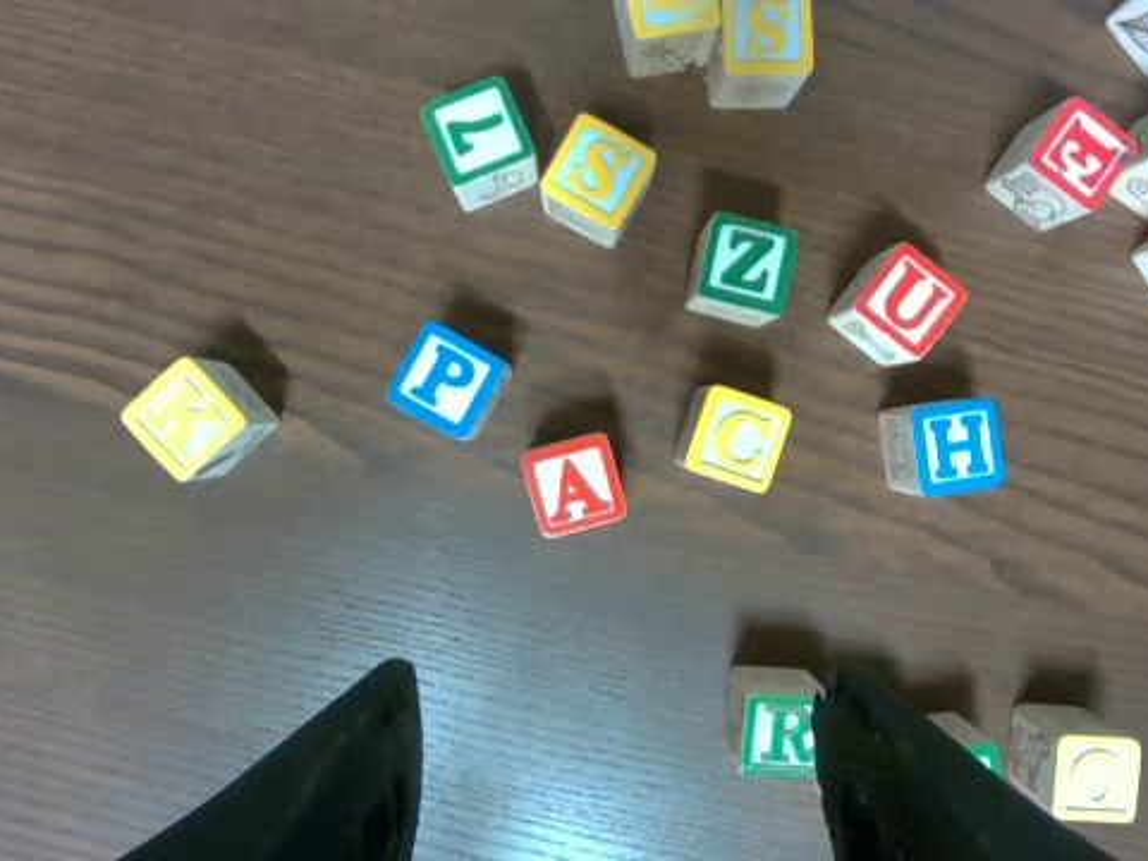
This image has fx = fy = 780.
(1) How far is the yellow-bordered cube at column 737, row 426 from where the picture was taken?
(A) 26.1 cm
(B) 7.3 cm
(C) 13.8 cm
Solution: (A) 26.1 cm
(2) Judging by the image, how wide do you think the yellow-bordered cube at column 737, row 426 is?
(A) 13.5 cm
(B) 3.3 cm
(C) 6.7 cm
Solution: (B) 3.3 cm
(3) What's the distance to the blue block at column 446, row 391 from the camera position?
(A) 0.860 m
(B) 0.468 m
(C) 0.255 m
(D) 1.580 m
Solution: (C) 0.255 m
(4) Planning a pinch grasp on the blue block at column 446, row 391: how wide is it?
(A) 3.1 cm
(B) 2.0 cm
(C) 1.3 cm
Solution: (A) 3.1 cm
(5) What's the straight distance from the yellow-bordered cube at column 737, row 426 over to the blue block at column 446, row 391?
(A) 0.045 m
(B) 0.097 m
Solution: (B) 0.097 m
